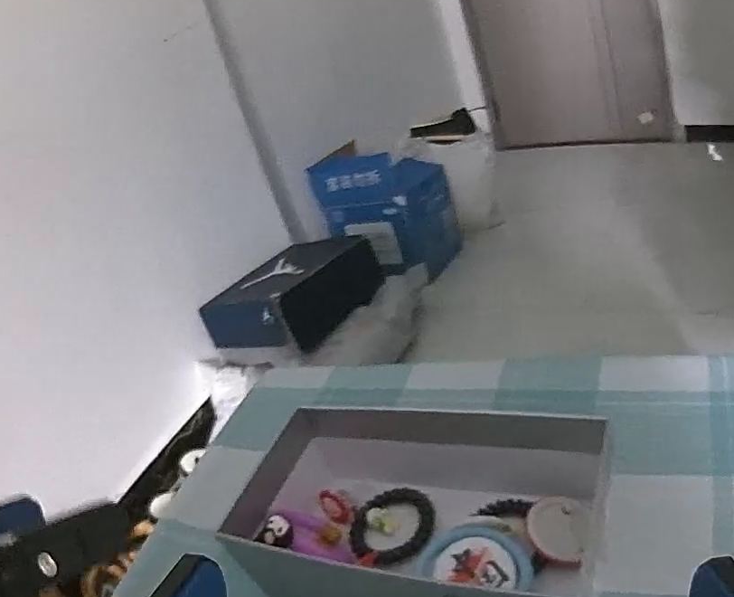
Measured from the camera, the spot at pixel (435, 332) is 1280 millimetres away.
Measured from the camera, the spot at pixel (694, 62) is 1860 millimetres away.
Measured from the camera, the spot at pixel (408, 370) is 424 millimetres away.
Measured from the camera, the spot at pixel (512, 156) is 2381 millimetres away.
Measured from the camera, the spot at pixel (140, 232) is 1104 millimetres away.
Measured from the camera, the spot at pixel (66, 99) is 944 millimetres away.
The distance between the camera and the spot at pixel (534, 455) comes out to 263 millimetres.
